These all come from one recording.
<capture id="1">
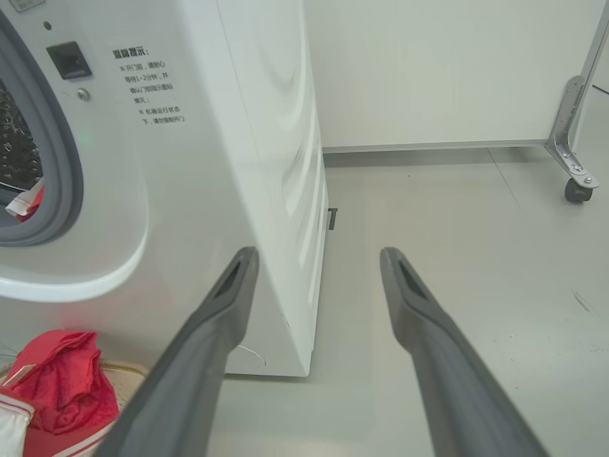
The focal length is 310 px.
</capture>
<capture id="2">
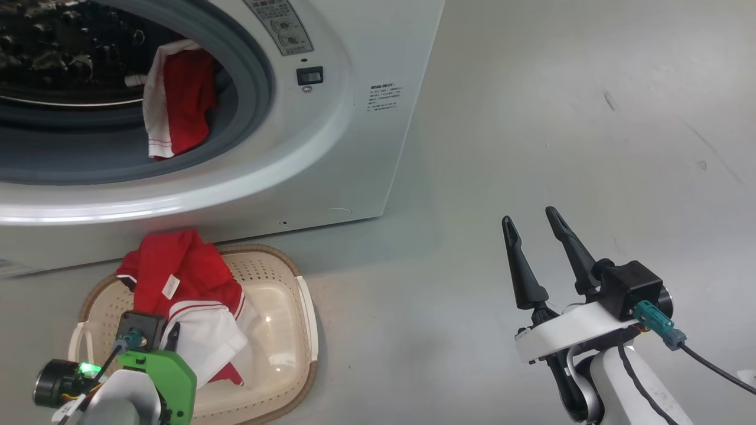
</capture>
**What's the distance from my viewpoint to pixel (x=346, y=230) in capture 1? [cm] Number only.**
70.0

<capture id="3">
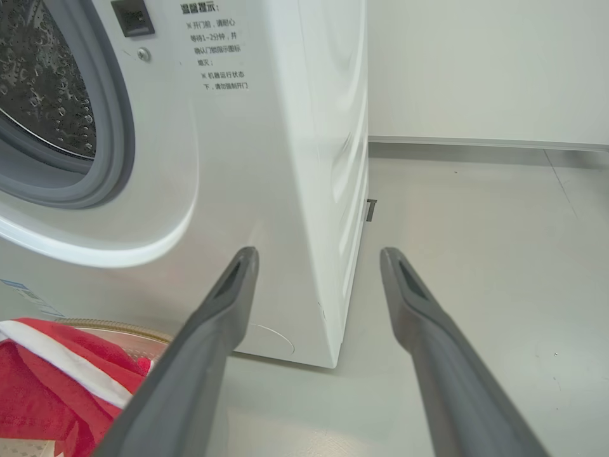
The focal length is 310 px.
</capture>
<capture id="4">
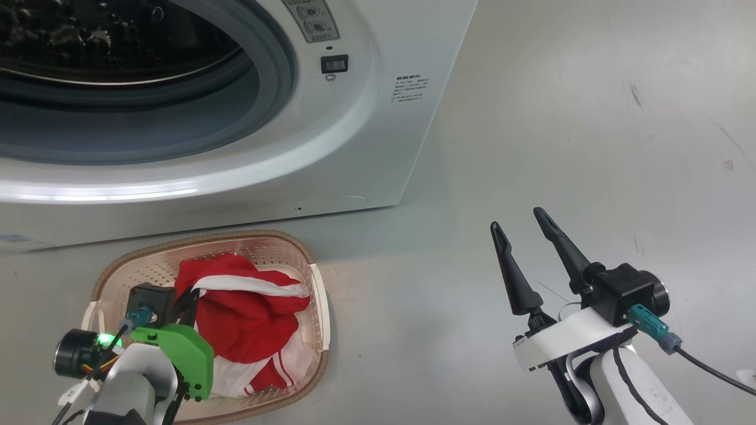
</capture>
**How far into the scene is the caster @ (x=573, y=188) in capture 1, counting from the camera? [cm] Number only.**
66.1

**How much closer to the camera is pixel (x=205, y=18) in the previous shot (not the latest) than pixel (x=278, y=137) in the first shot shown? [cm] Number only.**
16.3

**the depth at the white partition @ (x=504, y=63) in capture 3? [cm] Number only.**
61.8

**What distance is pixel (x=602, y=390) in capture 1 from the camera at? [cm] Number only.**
39.8

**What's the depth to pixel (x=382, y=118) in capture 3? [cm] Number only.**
77.4

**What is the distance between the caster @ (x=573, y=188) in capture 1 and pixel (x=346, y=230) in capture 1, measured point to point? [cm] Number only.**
50.5

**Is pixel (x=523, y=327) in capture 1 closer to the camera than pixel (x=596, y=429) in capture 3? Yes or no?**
no

